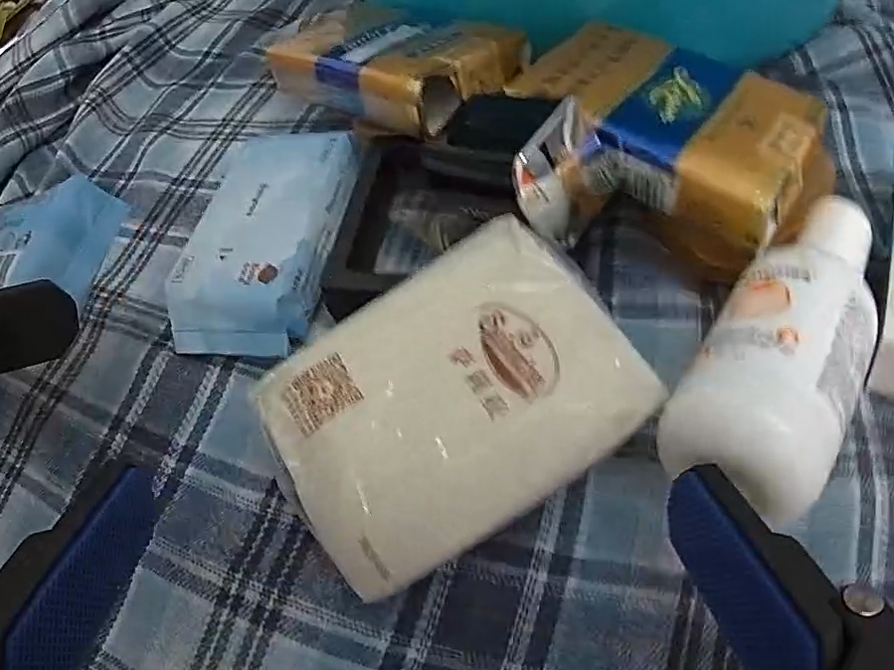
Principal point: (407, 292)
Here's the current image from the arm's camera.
Q1. What translation vector, in centimetres, points from the camera to the white tissue pack? Axes: x right, y down, z forward.
A1. [1.1, 1.8, 12.1]

Q2. Where would the white lotion bottle be in the camera's coordinate system (x right, y down, z forward)? Give x, y, z in centimetres.
A2. [7.2, 1.4, 10.2]

